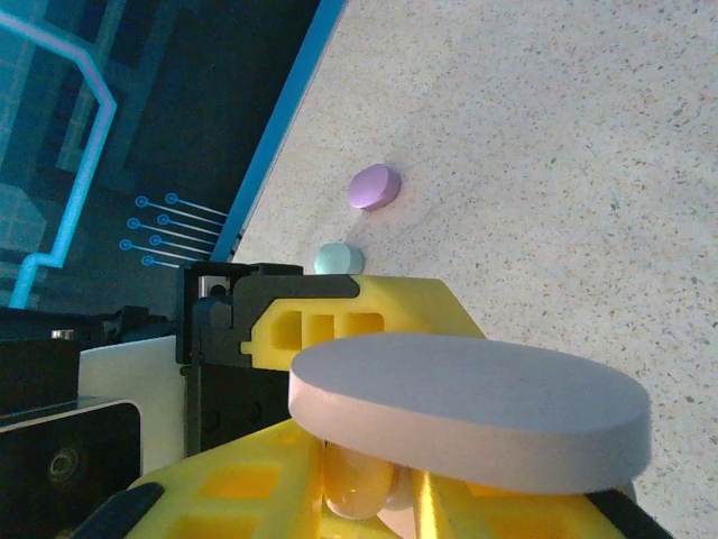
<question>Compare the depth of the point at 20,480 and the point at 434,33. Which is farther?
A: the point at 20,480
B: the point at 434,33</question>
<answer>B: the point at 434,33</answer>
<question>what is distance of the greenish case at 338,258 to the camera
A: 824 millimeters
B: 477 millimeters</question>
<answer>B: 477 millimeters</answer>
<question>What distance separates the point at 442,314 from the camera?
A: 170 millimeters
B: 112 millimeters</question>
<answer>B: 112 millimeters</answer>
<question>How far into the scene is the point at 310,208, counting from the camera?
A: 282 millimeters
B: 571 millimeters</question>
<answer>B: 571 millimeters</answer>
